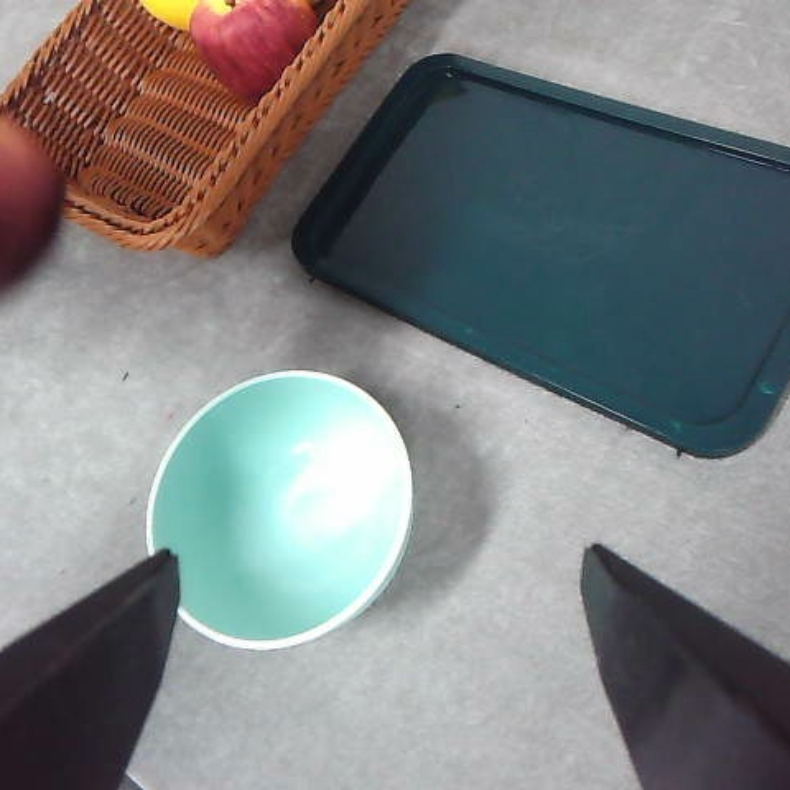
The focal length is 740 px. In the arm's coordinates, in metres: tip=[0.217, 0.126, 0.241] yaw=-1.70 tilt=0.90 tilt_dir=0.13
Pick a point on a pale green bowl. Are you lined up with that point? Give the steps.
Pale green bowl: at (280, 502)
Where the gripper would land, going straight down: (540, 700)
Error right in the image ≈ -0.120 m
Error up in the image ≈ 0.093 m
Image right, in the arm's axes = (cos(yaw), sin(yaw)) = (cos(-1.70), sin(-1.70)) = (-0.129, -0.992)
Image up, in the arm's axes = (-sin(yaw), cos(yaw)) = (0.992, -0.129)
Move = error right * image right + error up * image up = -0.120 * (-0.129, -0.992) + 0.093 * (0.992, -0.129) = (0.108, 0.107) m
New position = tip + move = (0.217, 0.126) + (0.108, 0.107) = (0.325, 0.233) m
Length of the move = sqrt(0.108^2 + 0.107^2) = 0.152 m
Lined up (within 0.02 m)? 0.152 >= 0.02, so no
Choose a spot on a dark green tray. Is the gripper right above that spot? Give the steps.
Dark green tray: at (647, 262)
Where the gripper would land, going straight down: (540, 700)
Error right in the image ≈ 0.072 m
Error up in the image ≈ 0.198 m
Image right, in the arm's axes = (cos(yaw), sin(yaw)) = (cos(-1.70), sin(-1.70)) = (-0.129, -0.992)
Image up, in the arm's axes = (-sin(yaw), cos(yaw)) = (0.992, -0.129)
Move = error right * image right + error up * image up = 0.072 * (-0.129, -0.992) + 0.198 * (0.992, -0.129) = (0.187, -0.097) m
New position = tip + move = (0.217, 0.126) + (0.187, -0.097) = (0.404, 0.029) m
Length of the move = sqrt(0.187^2 + (-0.097)^2) = 0.211 m
Lined up (within 0.02 m)? 0.211 >= 0.02, so no
